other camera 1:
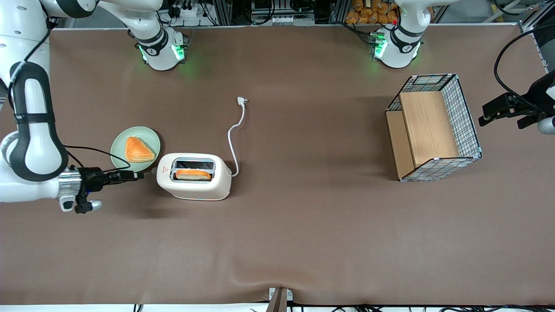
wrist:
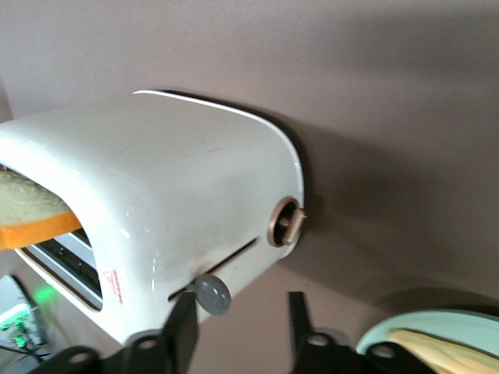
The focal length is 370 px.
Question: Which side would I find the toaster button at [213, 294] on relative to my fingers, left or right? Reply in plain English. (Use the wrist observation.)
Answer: The answer is left.

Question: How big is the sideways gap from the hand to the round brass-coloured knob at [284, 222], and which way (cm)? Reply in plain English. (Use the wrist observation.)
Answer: Maybe 2.3 cm to the right.

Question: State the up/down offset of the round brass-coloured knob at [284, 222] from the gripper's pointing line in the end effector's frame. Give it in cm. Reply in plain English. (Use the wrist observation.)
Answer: Approximately 0.5 cm up.

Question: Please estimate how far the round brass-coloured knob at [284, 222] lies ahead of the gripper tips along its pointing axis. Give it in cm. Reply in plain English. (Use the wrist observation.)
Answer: The round brass-coloured knob at [284, 222] is 11.9 cm ahead.

